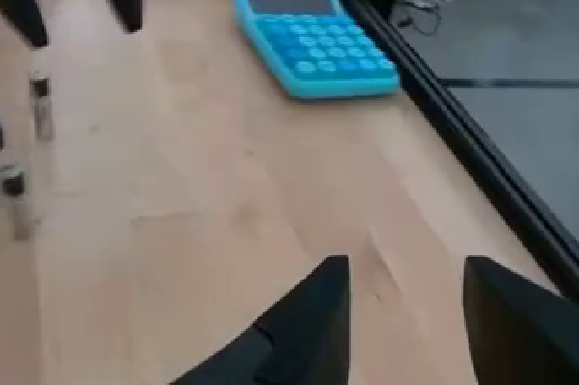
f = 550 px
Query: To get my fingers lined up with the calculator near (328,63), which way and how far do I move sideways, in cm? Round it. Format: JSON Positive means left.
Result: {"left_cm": 3}
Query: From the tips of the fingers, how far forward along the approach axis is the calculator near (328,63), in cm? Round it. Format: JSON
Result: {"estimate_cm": 35}
